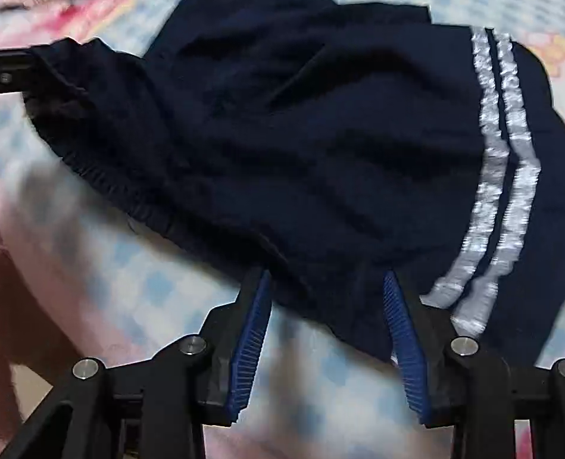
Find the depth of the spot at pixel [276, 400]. 139mm
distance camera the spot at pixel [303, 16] 189mm
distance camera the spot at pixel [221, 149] 168mm
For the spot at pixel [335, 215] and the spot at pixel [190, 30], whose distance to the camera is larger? The spot at pixel [190, 30]
